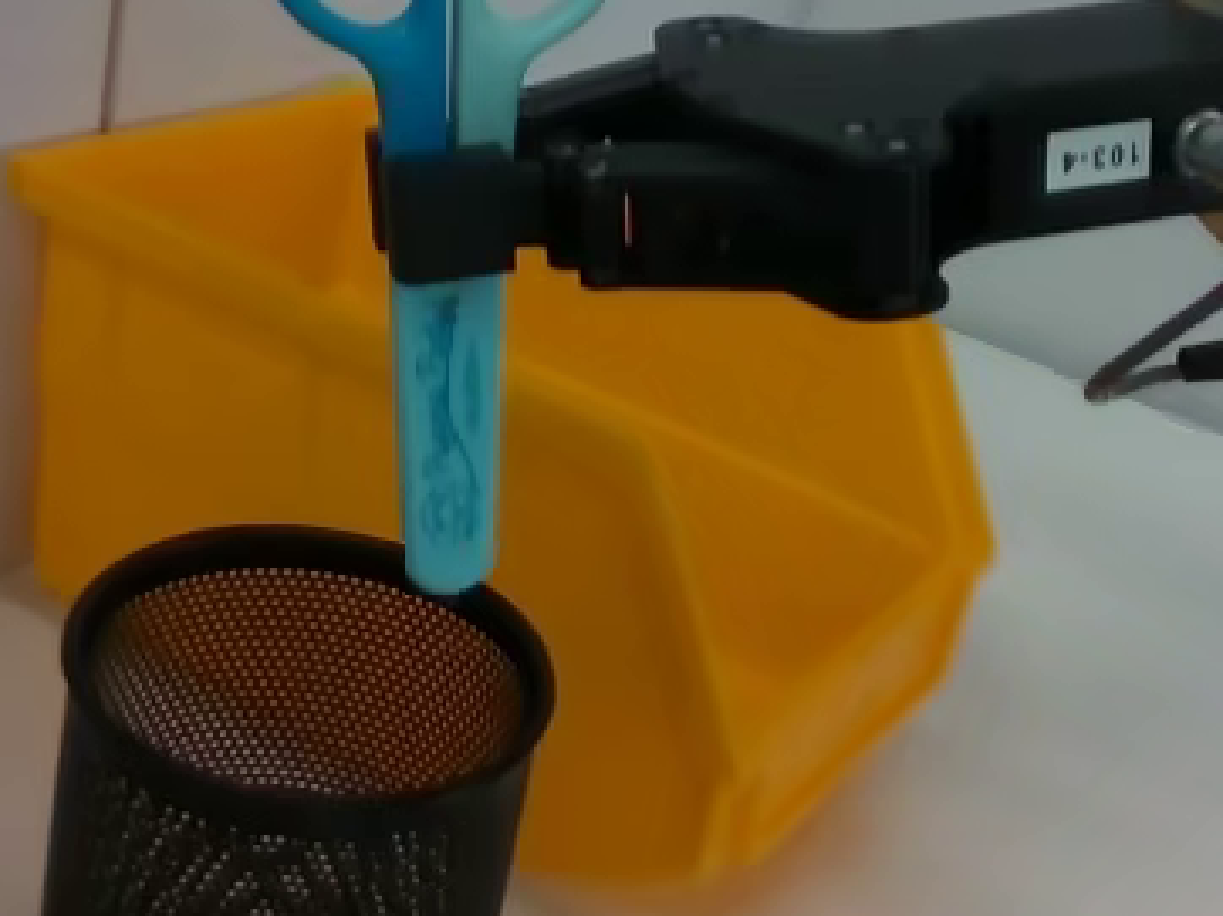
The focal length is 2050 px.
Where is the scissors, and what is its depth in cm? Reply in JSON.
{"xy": [444, 65], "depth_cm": 28.7}
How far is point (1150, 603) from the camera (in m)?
0.65
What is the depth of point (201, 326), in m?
0.47
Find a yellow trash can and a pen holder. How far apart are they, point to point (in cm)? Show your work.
Yellow trash can: pixel (744, 532), depth ≈ 54.8 cm
Pen holder: pixel (258, 860), depth ≈ 31.6 cm
Difference across the image ≈ 9.4 cm
Depth difference = 54.8 - 31.6 = 23.2 cm
Straight-line distance = √(difference across the image² + depth difference²) = √(9.4² + 23.2²) = 25.0 cm
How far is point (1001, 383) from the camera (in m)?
0.80
